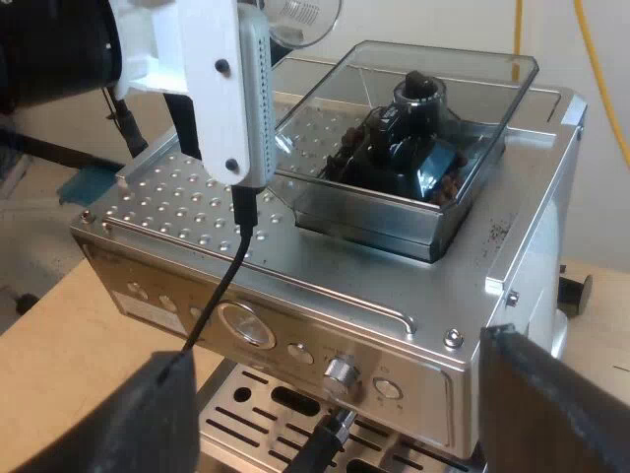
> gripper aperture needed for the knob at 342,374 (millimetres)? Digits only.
19
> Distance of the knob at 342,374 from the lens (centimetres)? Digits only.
36.6
